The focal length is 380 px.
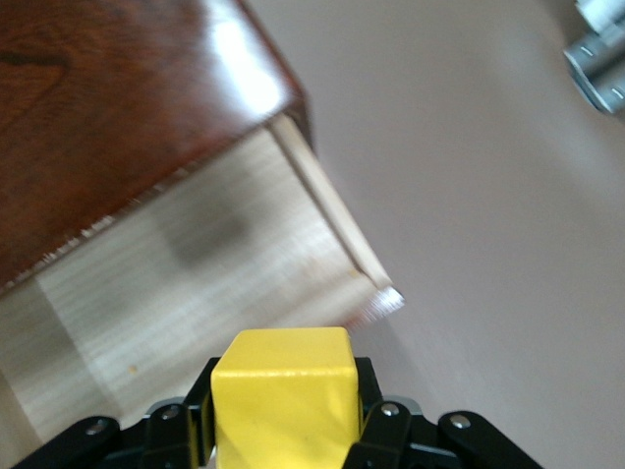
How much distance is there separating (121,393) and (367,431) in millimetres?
284

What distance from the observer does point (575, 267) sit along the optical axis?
417 mm

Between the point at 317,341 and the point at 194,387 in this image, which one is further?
the point at 317,341

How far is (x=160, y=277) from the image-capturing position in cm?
31.6

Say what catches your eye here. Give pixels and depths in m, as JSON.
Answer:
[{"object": "yellow block", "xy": [283, 397], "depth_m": 0.125}]

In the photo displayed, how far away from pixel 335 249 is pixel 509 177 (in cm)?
24.7

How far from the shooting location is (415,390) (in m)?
0.419

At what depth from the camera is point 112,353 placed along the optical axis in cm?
31.5

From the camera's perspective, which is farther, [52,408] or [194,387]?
[52,408]

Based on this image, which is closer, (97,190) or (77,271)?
(97,190)

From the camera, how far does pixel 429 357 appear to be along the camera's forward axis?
420 millimetres

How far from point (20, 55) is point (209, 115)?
0.422 feet

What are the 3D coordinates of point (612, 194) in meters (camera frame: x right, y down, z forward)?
(0.336, -0.045, 0.420)

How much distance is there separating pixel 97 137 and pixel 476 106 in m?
0.388

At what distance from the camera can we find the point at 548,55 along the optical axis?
1.423ft

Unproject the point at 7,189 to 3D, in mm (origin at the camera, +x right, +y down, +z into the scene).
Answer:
(-190, -28, 236)

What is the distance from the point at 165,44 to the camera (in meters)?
0.236

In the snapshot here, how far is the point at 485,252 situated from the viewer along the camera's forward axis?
0.424 metres
